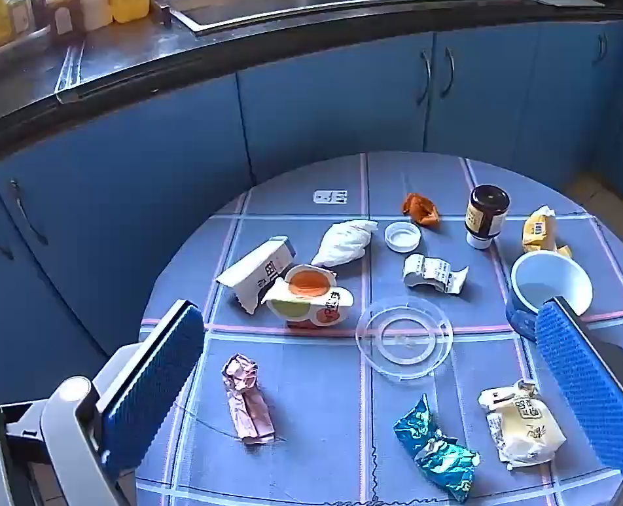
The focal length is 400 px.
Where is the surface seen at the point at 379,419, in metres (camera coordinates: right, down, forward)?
(0.053, 0.141, 0.316)

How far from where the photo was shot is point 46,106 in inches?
15.85

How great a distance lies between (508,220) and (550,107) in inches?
29.74

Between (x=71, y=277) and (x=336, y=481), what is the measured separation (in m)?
0.489

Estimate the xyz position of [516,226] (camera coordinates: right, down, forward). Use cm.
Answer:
(25.2, -2.8, 45.6)

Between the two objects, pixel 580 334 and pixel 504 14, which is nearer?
pixel 580 334

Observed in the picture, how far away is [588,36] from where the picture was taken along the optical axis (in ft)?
2.752

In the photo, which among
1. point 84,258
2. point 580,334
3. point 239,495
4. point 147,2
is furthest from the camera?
point 147,2

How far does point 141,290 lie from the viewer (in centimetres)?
63.5

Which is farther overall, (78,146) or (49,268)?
(49,268)

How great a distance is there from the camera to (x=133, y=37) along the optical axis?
545mm

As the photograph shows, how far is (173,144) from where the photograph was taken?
0.516m

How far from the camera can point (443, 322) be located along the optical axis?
37.6 centimetres

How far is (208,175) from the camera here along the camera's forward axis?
57.5cm

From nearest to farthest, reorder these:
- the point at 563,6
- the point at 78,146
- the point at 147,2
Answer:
the point at 78,146, the point at 147,2, the point at 563,6

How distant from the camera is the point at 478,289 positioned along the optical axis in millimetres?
398

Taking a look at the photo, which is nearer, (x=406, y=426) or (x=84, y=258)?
(x=406, y=426)

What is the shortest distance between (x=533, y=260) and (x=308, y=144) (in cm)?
40.5

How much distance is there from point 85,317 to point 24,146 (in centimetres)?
31.1

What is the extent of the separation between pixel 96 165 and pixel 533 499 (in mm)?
595

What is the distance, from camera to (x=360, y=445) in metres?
0.301

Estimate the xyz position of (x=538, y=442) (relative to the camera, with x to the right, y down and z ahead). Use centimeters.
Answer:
(17.0, 15.8, 25.8)

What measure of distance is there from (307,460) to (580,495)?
0.743ft
